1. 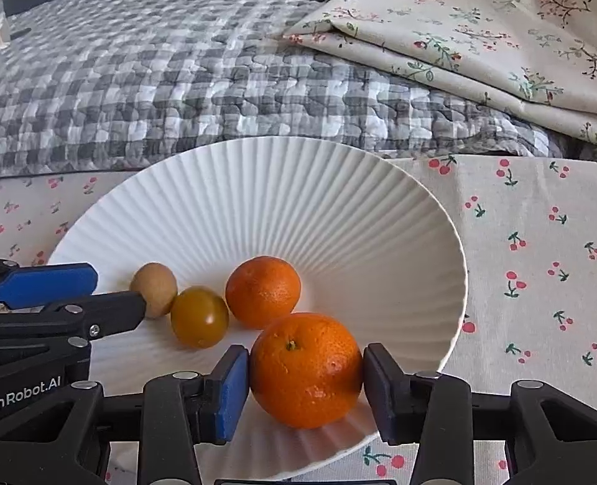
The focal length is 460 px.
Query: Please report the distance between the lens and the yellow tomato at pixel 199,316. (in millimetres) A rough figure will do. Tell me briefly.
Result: 214 mm or so.
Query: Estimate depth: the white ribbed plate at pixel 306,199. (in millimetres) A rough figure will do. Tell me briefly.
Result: Roughly 270 mm from the viewpoint.
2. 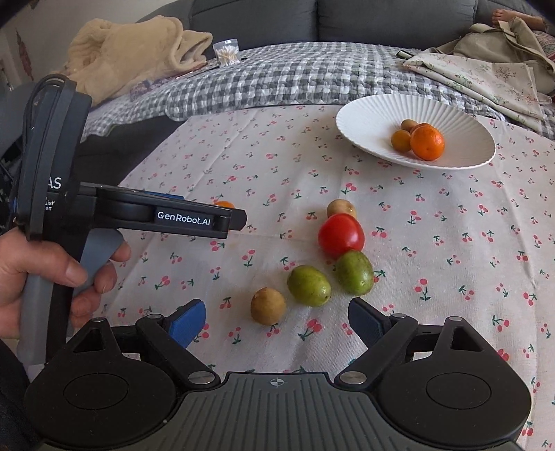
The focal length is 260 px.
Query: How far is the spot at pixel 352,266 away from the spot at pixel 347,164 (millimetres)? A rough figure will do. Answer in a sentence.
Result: That's roughly 158 mm.
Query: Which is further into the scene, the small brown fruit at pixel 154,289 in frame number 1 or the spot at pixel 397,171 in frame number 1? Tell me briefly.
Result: the spot at pixel 397,171 in frame number 1
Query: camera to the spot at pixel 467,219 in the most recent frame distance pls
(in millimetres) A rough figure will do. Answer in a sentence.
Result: It's roughly 208 mm from the lens.
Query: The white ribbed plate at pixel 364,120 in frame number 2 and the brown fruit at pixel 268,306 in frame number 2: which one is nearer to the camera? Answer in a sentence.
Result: The nearer one is the brown fruit.
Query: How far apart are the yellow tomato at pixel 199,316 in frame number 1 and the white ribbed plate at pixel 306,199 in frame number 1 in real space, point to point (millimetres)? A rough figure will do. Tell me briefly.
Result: Around 96 mm, point to point.
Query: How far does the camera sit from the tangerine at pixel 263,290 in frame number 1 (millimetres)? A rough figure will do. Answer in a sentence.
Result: Its depth is about 213 mm.
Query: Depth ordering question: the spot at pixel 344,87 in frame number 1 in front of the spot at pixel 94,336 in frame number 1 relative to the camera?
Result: No.
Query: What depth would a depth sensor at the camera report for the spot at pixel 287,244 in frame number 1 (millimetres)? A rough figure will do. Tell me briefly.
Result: Close to 262 mm.
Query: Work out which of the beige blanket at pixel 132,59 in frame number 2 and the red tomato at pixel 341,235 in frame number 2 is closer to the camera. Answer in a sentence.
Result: That's the red tomato.
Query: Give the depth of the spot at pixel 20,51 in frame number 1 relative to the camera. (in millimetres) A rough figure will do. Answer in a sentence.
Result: Its depth is about 461 mm.
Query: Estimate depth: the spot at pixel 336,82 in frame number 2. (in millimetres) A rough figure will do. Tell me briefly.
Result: Roughly 404 mm from the viewpoint.
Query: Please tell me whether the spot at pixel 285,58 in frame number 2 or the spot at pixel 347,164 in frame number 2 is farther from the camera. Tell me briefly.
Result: The spot at pixel 285,58 in frame number 2.
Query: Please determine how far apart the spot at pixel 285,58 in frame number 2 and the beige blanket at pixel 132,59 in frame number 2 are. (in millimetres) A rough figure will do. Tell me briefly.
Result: approx 820 mm
